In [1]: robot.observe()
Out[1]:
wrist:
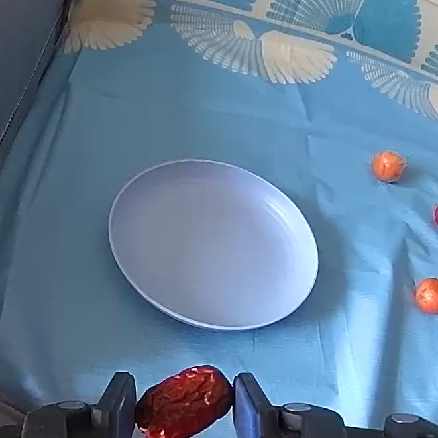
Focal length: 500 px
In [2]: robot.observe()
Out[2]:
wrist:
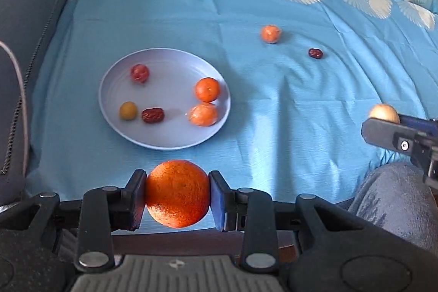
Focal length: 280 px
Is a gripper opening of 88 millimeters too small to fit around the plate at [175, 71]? yes
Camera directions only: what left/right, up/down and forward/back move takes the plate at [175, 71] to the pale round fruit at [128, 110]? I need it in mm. left 64 millimeters; down 64 millimeters; back 70 millimeters
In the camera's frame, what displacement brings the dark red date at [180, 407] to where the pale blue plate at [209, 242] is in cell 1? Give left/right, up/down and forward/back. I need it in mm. right 23 millimeters; up 61 millimeters; forward 321 millimeters
